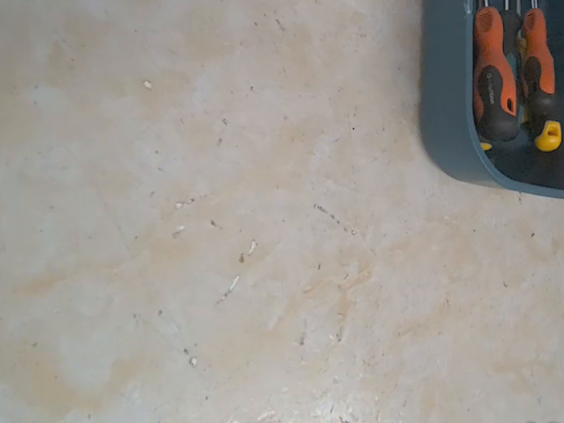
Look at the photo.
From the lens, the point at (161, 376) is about 12 inches away.
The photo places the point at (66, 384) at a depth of 12 inches.
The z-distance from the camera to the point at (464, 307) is 16 inches.
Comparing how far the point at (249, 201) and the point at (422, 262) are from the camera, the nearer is the point at (249, 201).
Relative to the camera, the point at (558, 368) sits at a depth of 17 inches.
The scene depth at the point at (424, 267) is 15 inches.
